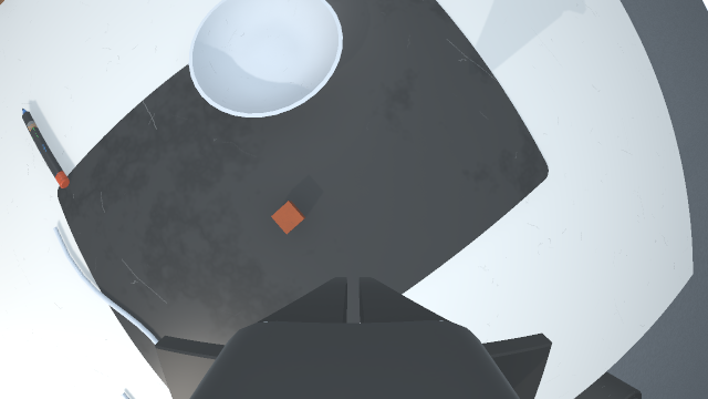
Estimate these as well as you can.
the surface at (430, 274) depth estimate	24.0 centimetres
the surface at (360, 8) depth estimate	23.6 centimetres
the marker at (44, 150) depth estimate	19.9 centimetres
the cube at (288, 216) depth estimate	21.3 centimetres
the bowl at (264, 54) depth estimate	22.5 centimetres
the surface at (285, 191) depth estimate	23.0 centimetres
